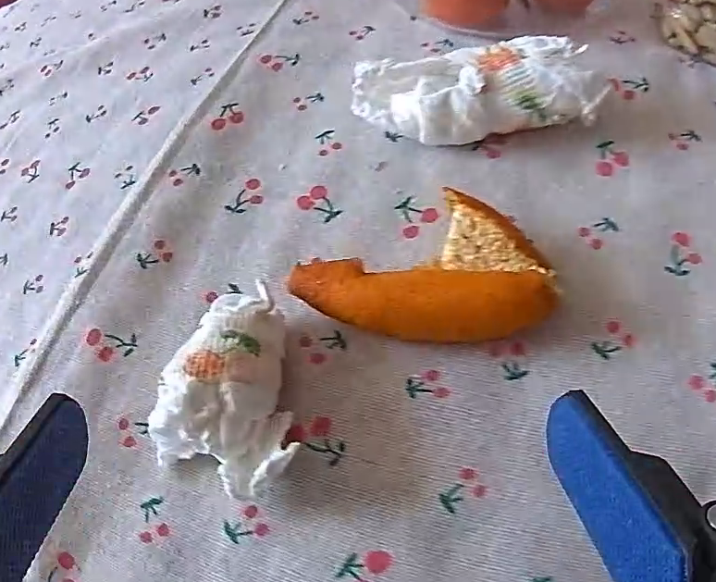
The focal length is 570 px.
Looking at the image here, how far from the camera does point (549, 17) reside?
0.769ft

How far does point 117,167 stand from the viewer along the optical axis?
231 millimetres

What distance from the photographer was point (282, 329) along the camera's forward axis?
169 mm

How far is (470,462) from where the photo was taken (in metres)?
0.147

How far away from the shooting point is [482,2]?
0.748 feet

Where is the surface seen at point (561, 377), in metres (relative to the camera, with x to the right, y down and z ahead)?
(0.058, 0.025, 0.155)

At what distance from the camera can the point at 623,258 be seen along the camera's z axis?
170 millimetres

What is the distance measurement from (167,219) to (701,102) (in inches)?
8.77

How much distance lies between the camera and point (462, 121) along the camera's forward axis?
0.193 meters

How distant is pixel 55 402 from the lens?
9.6 cm

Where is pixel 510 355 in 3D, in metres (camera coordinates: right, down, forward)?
(0.044, 0.019, 0.161)

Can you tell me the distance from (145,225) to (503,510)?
16.1 centimetres

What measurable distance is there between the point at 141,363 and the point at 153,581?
0.073 meters

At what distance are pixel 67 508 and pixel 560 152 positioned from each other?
208mm

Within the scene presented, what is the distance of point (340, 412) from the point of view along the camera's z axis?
16.2 centimetres

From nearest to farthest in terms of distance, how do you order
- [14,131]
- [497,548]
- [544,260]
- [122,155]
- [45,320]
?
[497,548] < [544,260] < [45,320] < [122,155] < [14,131]

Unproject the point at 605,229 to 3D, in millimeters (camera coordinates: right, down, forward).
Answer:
(83, -19, 177)

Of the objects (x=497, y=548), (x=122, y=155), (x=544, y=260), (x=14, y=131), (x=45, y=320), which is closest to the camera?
(x=497, y=548)

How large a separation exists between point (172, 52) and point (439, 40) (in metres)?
0.142

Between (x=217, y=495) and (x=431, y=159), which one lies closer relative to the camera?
(x=217, y=495)

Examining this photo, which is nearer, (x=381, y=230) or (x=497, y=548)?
(x=497, y=548)

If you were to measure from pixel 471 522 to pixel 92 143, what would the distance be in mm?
230

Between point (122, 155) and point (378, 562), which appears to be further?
point (122, 155)
